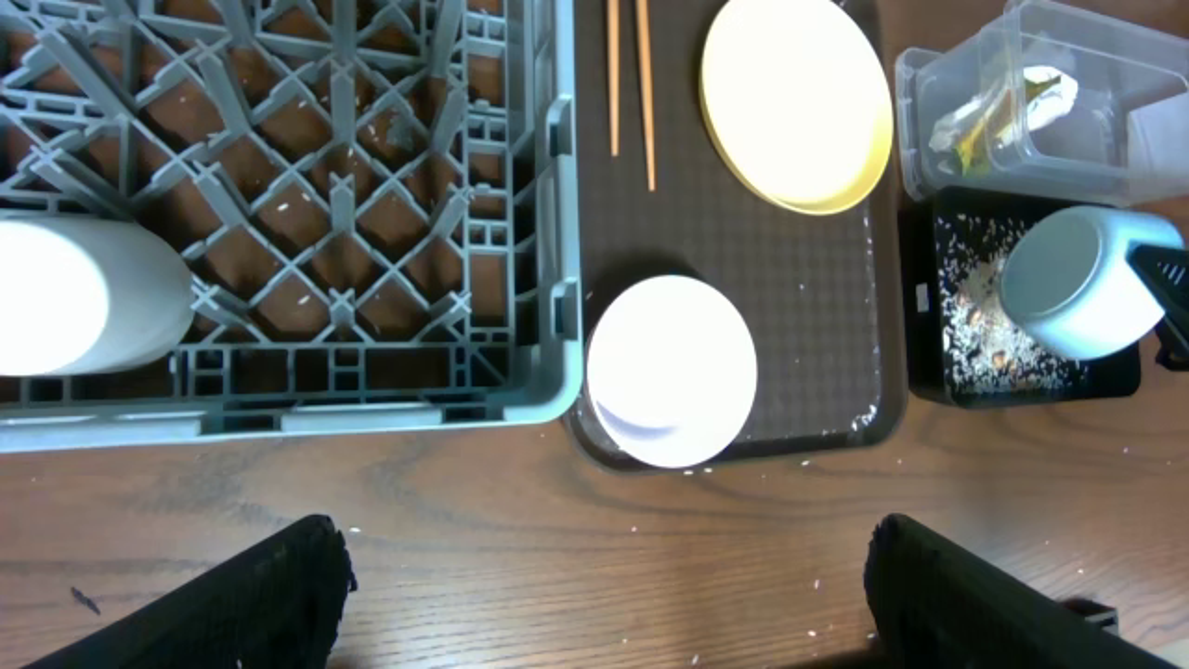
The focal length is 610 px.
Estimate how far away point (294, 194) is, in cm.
34.0
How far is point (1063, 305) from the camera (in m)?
0.423
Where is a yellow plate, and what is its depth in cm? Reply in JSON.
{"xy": [794, 84], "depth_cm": 48.4}
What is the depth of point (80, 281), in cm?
22.3
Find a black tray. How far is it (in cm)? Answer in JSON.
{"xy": [803, 268], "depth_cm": 47.9}
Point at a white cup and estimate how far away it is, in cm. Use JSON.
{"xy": [97, 316], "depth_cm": 22.6}
